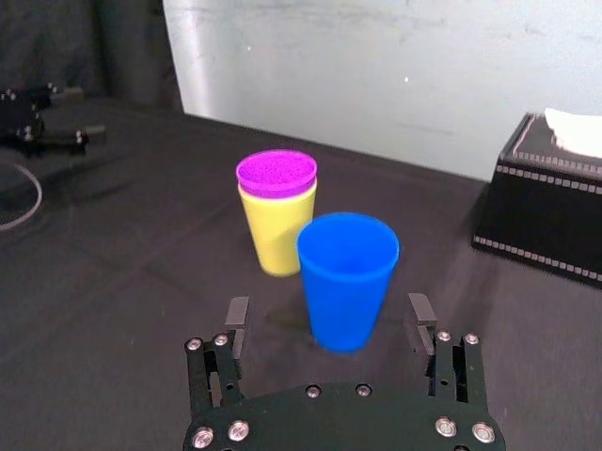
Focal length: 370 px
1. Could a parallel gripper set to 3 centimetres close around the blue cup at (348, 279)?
No.
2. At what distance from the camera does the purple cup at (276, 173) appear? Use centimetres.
31.6 centimetres from the camera.
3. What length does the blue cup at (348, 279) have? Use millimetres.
It measures roughly 94 millimetres.
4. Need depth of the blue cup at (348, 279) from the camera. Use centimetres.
20.5 centimetres.
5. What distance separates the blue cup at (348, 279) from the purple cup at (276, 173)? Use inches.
That's roughly 5.6 inches.
